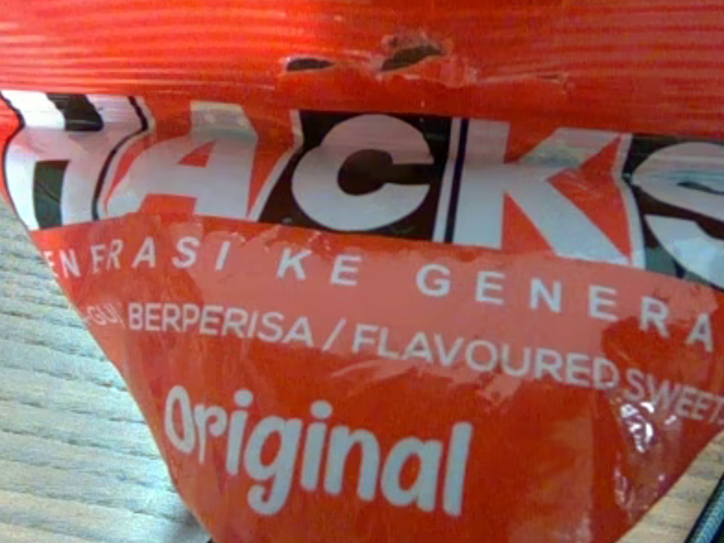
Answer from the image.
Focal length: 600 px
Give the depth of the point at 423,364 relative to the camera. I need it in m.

0.066

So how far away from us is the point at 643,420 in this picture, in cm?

6.6

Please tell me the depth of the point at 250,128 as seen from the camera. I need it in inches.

3.3

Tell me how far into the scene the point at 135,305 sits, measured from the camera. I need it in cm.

7.4

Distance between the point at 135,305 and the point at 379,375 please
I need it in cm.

3.2

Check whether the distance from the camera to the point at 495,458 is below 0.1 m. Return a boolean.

True

